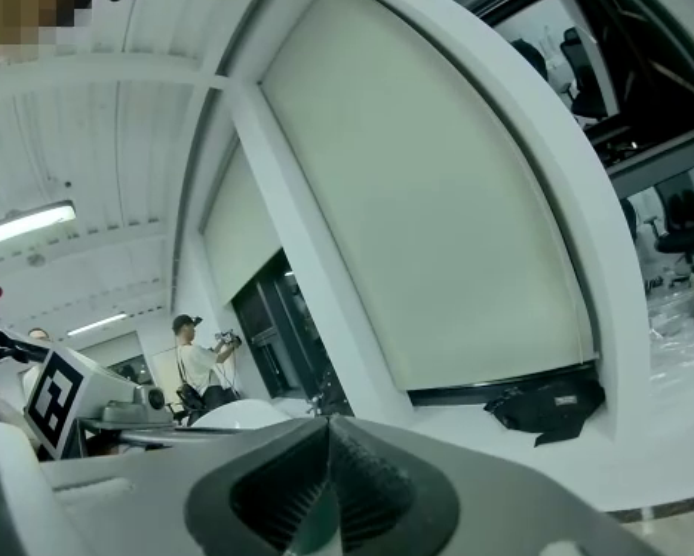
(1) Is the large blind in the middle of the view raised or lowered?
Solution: The large blind is lowered, covering almost all of the window.
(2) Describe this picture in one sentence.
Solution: A wide-angle, tilted view from behind a gripper shows a white room with pale blinds on the windows, a person in a cap standing by the windows, and black office chairs off to the right.
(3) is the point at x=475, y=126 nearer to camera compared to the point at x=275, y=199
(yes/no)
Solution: yes
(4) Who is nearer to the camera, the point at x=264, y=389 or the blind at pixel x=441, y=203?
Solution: the blind at pixel x=441, y=203
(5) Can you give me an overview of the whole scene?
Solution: The camera looks out over a grey gripper into a bright white room with ceiling lights and large windows fitted with pale blinds. A person in a cap and white shirt stands on the left holding a device, near equipment with a black and white square marker. A dark item lies on the window sill, and office chairs can be seen on the right.
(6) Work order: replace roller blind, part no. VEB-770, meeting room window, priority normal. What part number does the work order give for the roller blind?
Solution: The part number is VEB-770.
